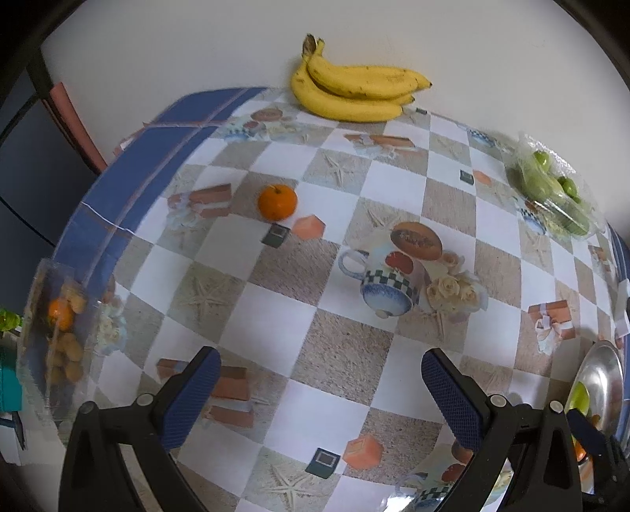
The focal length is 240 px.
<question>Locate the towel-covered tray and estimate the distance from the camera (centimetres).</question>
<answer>I don't see a towel-covered tray.</answer>
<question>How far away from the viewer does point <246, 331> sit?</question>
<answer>About 19.2 centimeters.</answer>
